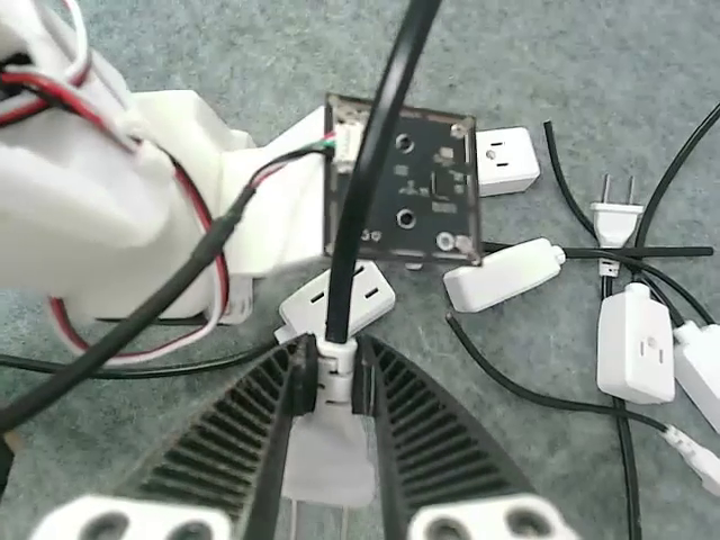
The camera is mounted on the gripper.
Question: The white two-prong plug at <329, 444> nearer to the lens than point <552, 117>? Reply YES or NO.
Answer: YES

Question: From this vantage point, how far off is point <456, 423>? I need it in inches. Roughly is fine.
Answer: It's 4 in away.

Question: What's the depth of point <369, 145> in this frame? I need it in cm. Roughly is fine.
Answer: I'd estimate 10 cm.

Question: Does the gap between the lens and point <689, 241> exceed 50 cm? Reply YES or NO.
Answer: NO

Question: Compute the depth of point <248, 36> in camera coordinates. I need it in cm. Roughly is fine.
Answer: Roughly 29 cm from the viewpoint.

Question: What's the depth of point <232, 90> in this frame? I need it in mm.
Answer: The camera is 276 mm from point <232, 90>.

